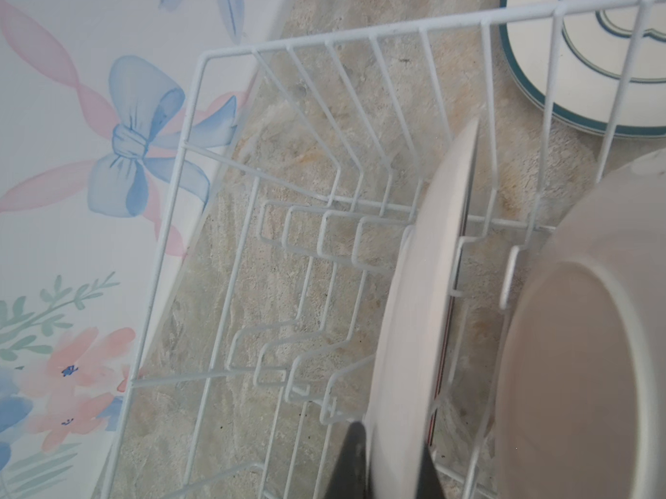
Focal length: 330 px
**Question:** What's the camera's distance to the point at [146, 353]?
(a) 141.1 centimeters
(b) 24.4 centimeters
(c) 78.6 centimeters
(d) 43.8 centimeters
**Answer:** d

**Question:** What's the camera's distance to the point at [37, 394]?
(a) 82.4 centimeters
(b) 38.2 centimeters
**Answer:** b

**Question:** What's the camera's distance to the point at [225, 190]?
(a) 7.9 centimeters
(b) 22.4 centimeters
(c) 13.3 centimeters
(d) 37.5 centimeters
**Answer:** d

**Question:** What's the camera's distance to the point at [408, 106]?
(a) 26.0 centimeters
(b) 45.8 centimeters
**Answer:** a

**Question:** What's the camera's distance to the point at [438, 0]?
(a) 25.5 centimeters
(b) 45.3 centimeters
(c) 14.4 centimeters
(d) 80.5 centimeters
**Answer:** a

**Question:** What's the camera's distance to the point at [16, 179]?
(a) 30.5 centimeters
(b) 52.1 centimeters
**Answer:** a

